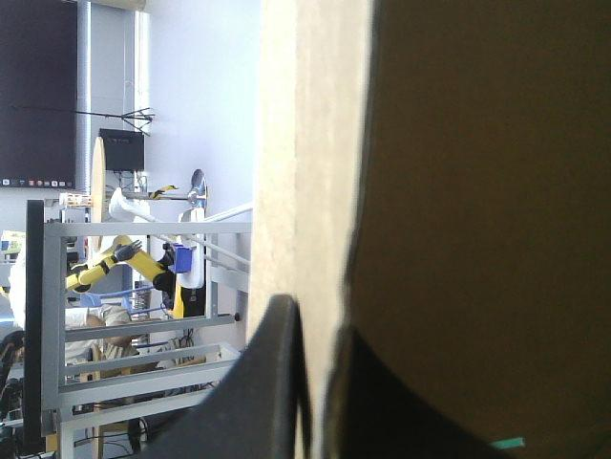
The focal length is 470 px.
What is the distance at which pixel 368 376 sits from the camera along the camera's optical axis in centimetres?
7.9

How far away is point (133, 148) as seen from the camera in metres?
4.188

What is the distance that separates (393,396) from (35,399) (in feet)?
4.167

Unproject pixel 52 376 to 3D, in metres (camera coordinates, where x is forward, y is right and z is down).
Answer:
(1.153, -0.603, 0.412)

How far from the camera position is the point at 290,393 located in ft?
0.257

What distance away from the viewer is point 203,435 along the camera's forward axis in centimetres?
6.3

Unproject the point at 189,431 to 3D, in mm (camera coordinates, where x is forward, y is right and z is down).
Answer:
(64, -15, 31)

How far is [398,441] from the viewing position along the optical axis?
0.060 meters

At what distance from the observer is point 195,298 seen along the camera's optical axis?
7.969 feet

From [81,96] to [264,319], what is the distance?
4.718 meters

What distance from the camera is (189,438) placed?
6.3cm

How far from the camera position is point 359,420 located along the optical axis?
0.217 feet

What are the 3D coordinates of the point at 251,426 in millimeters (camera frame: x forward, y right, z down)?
(65, -7, 30)

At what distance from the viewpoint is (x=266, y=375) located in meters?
0.080
